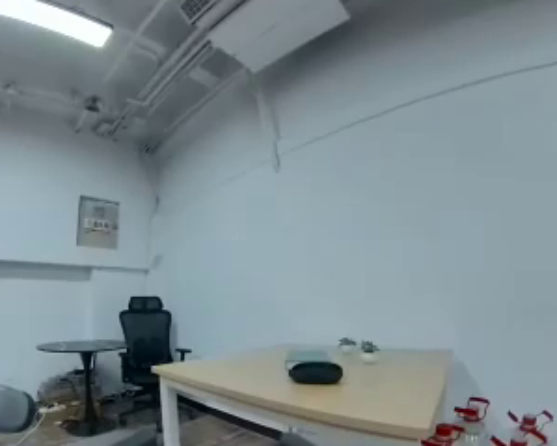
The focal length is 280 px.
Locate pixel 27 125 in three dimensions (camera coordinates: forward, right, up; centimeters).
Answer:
(216.7, -244.5, 115.7)

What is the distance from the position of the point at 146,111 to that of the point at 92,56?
0.768 meters

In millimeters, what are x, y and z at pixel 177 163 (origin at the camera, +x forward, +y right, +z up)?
(3043, -1096, 702)

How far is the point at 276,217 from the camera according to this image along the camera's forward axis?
82.49 inches

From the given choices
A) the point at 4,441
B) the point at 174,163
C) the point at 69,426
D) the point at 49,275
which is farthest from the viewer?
the point at 174,163

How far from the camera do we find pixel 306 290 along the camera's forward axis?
182.6 centimetres

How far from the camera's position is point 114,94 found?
8.681 ft

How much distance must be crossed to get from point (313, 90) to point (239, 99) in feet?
2.623

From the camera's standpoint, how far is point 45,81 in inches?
83.34

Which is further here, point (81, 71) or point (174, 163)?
point (174, 163)

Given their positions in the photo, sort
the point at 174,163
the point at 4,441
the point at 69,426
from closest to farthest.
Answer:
the point at 4,441 < the point at 69,426 < the point at 174,163

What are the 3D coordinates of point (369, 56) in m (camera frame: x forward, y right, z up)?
(1.917, 0.656, 1.162)

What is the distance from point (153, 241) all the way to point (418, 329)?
2.774 meters

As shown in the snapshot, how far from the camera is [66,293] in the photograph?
2177 mm

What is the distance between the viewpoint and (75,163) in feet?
8.249

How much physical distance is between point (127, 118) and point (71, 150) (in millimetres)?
691

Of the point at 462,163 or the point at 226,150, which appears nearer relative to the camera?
the point at 462,163

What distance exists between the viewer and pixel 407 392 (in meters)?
0.654

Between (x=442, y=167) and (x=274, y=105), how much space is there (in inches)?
54.67

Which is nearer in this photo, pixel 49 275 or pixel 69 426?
pixel 69 426

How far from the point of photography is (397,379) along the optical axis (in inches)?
30.89

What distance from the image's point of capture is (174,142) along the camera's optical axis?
3.173 m

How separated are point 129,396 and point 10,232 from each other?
205.2 cm
